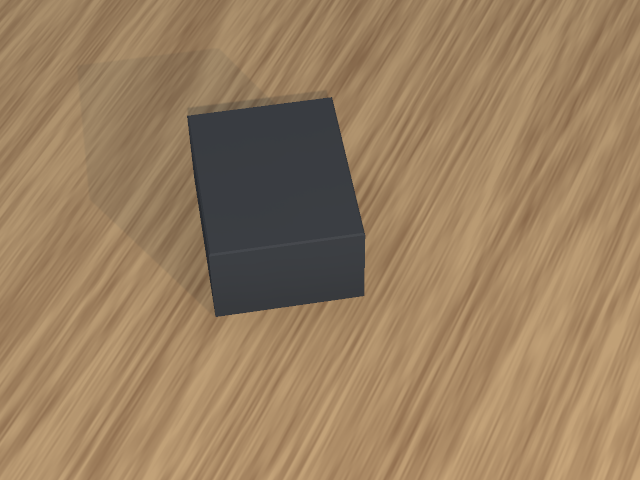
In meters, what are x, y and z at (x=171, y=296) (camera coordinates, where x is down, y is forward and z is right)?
(0.026, 0.706, -0.069)

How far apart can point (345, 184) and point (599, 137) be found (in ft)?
0.505

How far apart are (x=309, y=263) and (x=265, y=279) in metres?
0.021

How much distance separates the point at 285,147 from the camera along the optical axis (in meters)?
0.702

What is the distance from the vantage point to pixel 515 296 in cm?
70.4

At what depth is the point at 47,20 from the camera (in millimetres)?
826

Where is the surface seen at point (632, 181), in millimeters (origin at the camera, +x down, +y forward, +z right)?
(-29, 747, 154)

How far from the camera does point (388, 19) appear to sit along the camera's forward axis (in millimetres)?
823

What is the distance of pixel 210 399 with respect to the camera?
670mm

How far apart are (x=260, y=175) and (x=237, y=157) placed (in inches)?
0.61

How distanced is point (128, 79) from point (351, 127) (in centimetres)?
12.2

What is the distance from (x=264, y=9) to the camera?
82.9 centimetres

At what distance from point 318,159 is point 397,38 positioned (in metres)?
0.143

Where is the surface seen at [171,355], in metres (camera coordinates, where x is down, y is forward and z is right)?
(0.052, 0.685, -0.067)

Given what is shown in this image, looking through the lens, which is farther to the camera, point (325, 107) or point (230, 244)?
point (325, 107)

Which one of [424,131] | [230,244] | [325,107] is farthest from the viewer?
[424,131]

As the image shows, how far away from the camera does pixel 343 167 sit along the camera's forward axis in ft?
2.275

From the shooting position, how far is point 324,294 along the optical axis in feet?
2.289

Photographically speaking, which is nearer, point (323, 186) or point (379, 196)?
point (323, 186)

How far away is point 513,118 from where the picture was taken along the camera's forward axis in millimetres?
775

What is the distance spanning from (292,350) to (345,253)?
0.051 meters

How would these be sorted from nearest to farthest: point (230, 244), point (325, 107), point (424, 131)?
point (230, 244), point (325, 107), point (424, 131)
